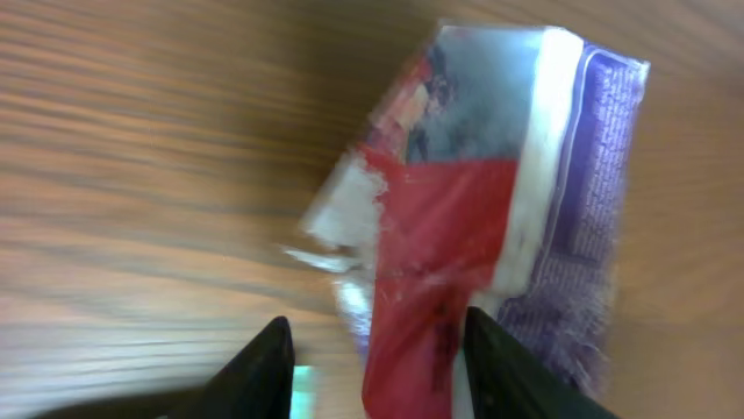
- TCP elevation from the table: 106mm
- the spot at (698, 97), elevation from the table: 0mm
